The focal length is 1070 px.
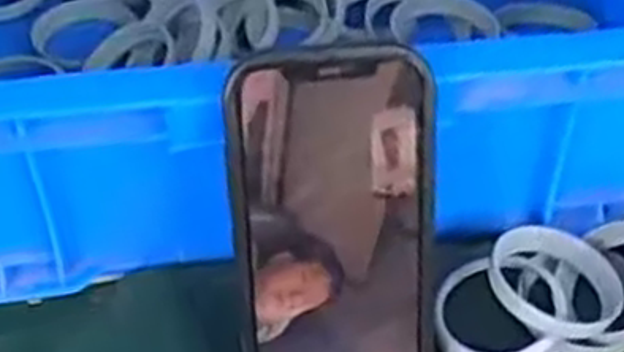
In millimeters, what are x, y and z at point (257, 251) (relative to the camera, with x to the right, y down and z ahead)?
(-21, 29, 415)

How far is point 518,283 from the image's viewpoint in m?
0.483

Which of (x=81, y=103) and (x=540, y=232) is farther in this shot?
(x=540, y=232)

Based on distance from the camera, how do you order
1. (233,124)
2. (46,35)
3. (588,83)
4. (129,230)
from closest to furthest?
(233,124)
(588,83)
(129,230)
(46,35)

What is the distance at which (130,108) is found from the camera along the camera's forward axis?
41.9cm

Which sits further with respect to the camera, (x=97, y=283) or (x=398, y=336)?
(x=97, y=283)

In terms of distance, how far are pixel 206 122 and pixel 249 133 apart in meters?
0.026

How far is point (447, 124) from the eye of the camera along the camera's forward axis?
0.423 metres

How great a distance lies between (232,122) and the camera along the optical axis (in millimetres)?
395

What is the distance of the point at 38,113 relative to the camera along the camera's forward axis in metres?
0.418

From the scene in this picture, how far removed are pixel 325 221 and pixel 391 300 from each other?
0.043 m

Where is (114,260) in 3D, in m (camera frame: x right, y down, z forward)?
(-0.088, 0.038, 0.482)

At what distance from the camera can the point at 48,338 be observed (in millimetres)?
476

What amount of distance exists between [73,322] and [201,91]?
0.437ft

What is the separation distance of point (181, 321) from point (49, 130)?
4.27 inches

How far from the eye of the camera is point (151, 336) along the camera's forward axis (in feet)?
1.547

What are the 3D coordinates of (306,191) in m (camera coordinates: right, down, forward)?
(-0.002, 0.006, 0.408)

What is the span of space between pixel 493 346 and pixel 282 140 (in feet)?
0.452

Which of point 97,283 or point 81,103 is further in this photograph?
point 97,283

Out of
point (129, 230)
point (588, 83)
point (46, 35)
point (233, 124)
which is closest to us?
point (233, 124)

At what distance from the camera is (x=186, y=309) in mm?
478

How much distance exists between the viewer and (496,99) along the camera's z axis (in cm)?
42.7

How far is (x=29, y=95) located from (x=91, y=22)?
0.220 metres
